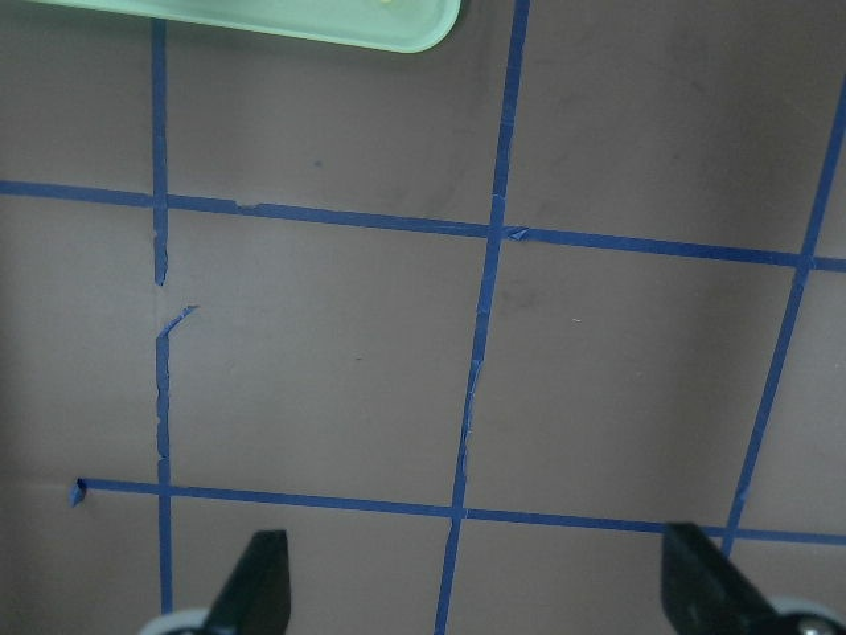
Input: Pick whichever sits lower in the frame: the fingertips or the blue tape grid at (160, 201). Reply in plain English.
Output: In the frame, the fingertips appear lower than the blue tape grid at (160, 201).
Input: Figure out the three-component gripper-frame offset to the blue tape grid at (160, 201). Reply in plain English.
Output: For the jaws to reach the blue tape grid at (160, 201), they need to travel 20.4 cm left, 11.2 cm up and 28.9 cm forward.
